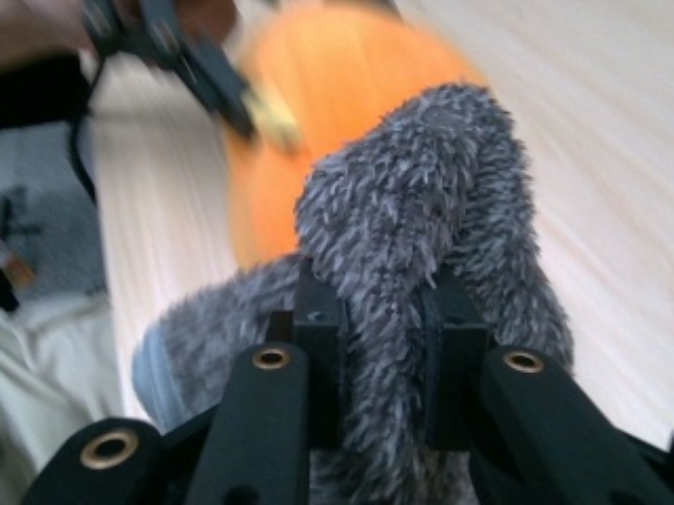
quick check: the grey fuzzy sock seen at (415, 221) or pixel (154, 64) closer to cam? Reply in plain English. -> Comparing the grey fuzzy sock seen at (415, 221) and pixel (154, 64), the smaller distance from the camera belongs to the grey fuzzy sock seen at (415, 221).
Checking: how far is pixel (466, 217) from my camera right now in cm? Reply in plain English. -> Pixel (466, 217) appears at a camera distance of 9.8 centimetres.
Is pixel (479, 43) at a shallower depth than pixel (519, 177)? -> no
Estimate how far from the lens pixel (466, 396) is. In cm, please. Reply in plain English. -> In this image, the depth of pixel (466, 396) is roughly 7.5 centimetres.
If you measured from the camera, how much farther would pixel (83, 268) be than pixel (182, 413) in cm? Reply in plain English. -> In this image, pixel (83, 268) is behind pixel (182, 413) by roughly 106.7 centimetres.
